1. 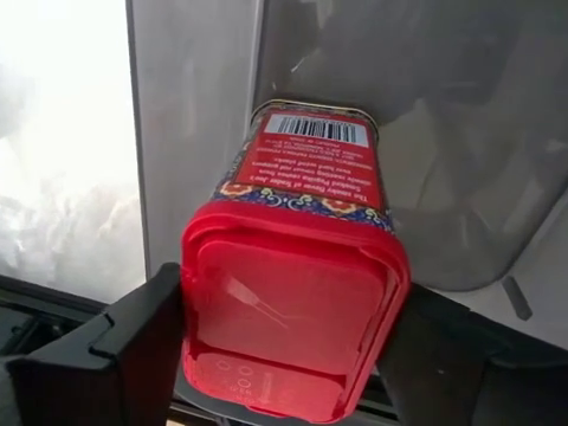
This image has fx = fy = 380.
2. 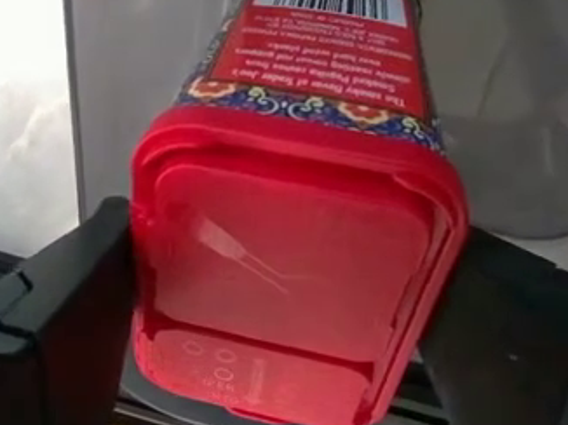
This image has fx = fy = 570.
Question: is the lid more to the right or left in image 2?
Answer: Left

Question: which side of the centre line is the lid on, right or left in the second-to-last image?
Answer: Left

